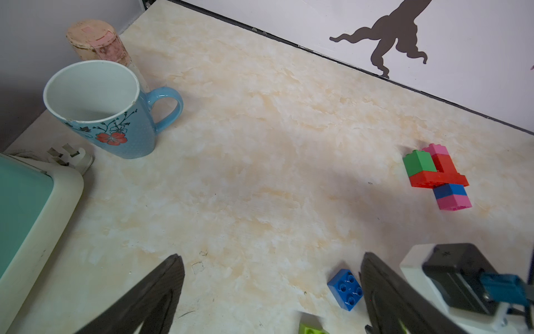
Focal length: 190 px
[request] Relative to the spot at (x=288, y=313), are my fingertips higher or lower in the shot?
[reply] higher
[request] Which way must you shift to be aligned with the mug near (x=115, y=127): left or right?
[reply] left
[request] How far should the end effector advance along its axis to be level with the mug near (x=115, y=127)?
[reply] roughly 12.5 cm
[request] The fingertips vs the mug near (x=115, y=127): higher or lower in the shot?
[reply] lower
